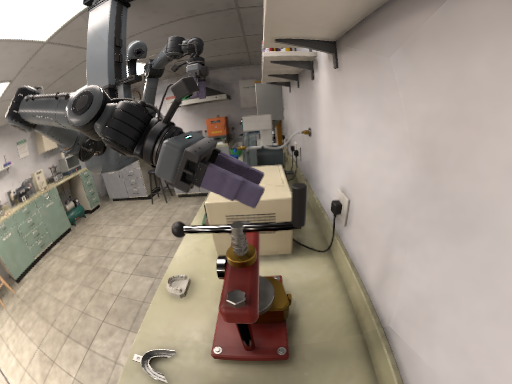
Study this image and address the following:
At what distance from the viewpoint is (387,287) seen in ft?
0.93

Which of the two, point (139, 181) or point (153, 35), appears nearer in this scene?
point (153, 35)

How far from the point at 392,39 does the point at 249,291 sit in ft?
1.49

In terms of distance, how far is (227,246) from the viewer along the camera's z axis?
596 millimetres

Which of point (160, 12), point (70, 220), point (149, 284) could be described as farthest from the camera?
point (70, 220)

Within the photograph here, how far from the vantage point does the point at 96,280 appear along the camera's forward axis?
1.44m

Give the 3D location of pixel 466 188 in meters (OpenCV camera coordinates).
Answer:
(0.229, -0.004, 0.127)

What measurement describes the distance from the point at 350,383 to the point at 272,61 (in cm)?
98.3

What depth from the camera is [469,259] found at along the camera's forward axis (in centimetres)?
11.4

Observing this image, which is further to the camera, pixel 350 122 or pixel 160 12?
pixel 160 12

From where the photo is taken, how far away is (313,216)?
81.6cm

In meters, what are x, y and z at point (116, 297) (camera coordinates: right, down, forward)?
(-1.266, 0.957, 1.296)

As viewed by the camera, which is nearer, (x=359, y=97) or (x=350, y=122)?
(x=359, y=97)

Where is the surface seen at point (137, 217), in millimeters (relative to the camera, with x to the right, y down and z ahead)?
(-1848, 398, 2682)

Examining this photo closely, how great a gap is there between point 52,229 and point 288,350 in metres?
3.56

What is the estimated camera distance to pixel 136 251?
1.93 m

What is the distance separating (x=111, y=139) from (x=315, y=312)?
532mm

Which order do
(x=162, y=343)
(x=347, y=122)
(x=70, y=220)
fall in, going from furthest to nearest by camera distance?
1. (x=70, y=220)
2. (x=347, y=122)
3. (x=162, y=343)

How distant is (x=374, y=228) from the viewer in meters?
0.35

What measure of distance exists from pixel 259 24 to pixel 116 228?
3099mm

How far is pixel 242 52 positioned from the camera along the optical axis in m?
2.06

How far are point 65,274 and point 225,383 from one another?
257.6cm

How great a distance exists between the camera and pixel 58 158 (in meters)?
2.35
